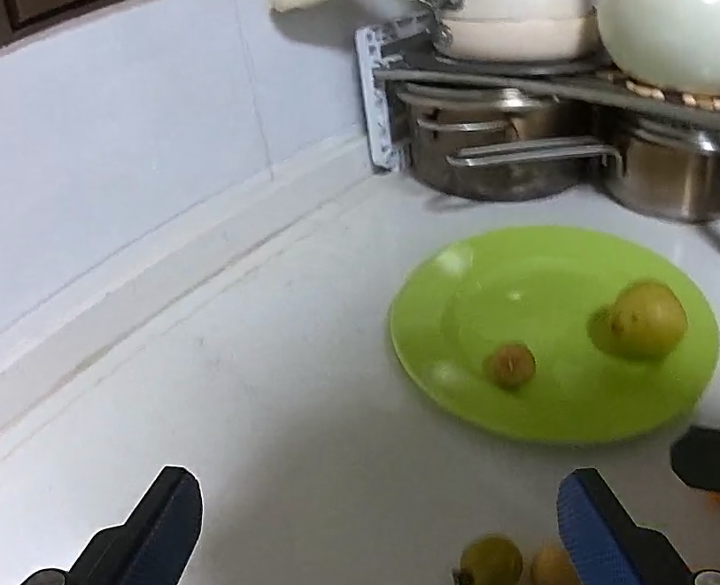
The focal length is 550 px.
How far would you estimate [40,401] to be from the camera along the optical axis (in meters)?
0.37

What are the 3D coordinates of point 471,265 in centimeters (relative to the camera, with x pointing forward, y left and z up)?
(40.9, -8.5, 2.1)

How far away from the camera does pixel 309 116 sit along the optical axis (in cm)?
53.1

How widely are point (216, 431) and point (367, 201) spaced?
1.008 ft

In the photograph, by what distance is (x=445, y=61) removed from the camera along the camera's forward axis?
483 millimetres

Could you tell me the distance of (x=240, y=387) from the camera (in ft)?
1.17

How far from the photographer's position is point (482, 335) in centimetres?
35.4

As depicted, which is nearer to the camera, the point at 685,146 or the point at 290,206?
the point at 685,146

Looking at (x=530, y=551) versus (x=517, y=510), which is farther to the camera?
(x=517, y=510)

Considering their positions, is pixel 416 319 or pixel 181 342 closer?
pixel 416 319

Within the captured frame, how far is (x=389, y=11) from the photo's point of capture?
55.6cm

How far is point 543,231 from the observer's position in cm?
42.4

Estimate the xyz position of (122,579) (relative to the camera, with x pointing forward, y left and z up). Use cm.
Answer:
(7.2, 3.8, -4.5)

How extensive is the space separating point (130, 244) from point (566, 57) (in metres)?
0.41

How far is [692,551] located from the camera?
20.5 centimetres

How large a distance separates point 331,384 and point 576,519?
25.6cm

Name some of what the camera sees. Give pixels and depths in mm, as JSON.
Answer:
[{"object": "green plate", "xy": [474, 269], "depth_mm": 406}, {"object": "small brownish fruit", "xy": [511, 365], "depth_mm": 299}, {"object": "white jar", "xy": [686, 21], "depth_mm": 308}, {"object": "large yellow-green fruit", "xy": [648, 319], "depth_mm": 286}]

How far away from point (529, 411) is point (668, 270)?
0.579 ft
